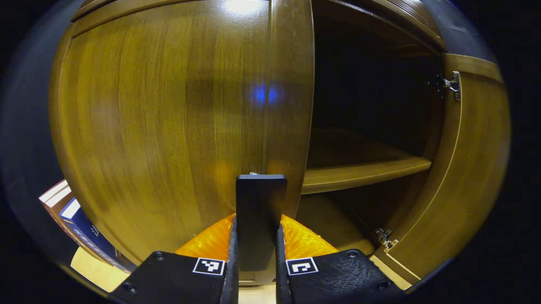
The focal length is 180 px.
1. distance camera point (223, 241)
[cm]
9.5 centimetres
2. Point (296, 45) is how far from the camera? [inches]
3.6 inches
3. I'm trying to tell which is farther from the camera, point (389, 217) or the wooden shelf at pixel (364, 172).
point (389, 217)
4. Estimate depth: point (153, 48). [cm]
7.6 centimetres
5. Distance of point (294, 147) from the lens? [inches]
4.8 inches
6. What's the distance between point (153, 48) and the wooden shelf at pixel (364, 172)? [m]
0.222 metres
